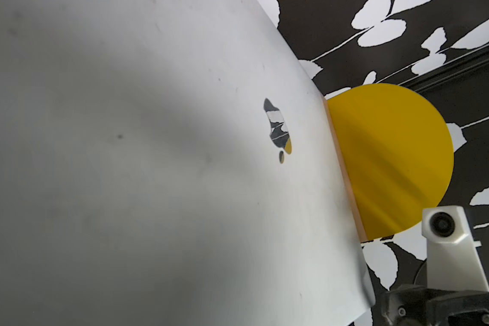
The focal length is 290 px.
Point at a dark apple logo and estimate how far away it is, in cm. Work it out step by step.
Location: (279, 136)
Endpoints: (267, 98), (285, 152)
Apparent size = √((285 - 267)² + (152 - 98)²) = 57 px
Actual size ≈ 3.8 cm
Distance = focal length · actual size / apparent size = 290 · 3.8 / 57 = 19.3 cm
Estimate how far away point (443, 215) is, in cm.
25.4
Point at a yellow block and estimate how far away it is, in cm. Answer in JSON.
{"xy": [390, 127], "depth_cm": 37.5}
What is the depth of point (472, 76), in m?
0.66
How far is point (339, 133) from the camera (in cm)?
40.6
